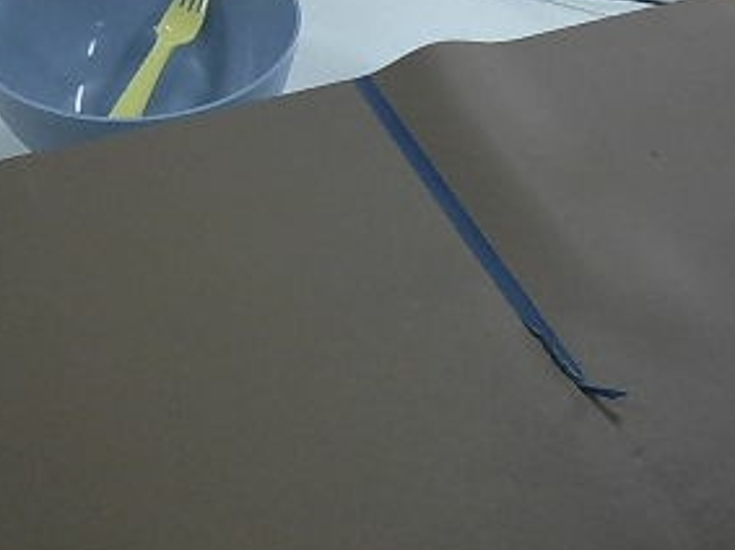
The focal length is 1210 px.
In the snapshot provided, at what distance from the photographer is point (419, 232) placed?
1.922 feet

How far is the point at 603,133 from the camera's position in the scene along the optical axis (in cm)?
64.6

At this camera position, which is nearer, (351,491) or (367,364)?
(351,491)

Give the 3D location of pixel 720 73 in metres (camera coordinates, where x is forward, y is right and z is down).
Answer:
(0.688, 0.202, -0.115)

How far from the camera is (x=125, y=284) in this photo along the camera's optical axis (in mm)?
552

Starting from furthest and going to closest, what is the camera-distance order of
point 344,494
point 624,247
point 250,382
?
point 624,247
point 250,382
point 344,494

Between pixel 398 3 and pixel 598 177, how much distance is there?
325 millimetres

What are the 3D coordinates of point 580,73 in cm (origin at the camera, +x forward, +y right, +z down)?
(68.0, 12.0, -11.4)

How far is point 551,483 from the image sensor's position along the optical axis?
0.495m

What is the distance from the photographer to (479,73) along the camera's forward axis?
0.667 meters

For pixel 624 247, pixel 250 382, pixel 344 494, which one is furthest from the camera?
pixel 624 247

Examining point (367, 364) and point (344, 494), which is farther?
point (367, 364)

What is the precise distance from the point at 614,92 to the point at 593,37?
5.1 centimetres

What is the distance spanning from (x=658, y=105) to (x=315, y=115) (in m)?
0.190

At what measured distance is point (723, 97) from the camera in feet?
2.209

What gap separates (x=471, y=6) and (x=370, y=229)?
0.366 metres

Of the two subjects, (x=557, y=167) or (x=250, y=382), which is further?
(x=557, y=167)

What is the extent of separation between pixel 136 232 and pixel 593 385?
22.4 centimetres

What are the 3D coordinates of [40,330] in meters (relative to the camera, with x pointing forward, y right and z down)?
(0.530, -0.143, 0.024)

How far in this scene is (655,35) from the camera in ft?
2.329

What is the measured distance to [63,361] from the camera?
52.0 cm

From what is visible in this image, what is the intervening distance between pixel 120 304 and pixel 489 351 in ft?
0.546

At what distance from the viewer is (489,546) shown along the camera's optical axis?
473mm
